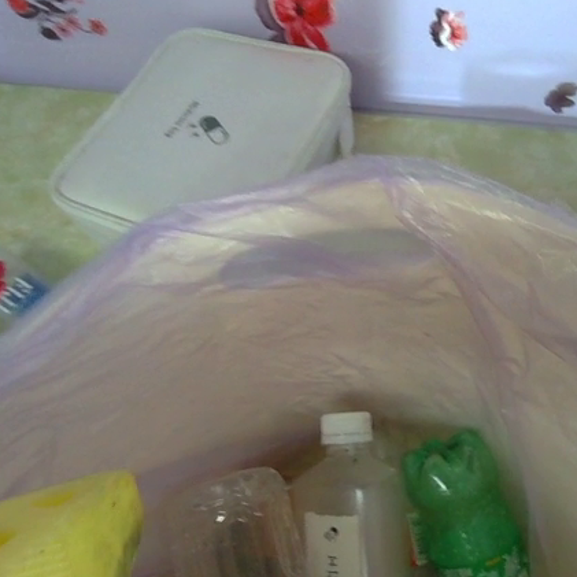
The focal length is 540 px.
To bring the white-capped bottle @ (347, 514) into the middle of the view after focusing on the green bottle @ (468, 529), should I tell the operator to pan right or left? Left
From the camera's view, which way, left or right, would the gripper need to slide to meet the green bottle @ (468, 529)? Right
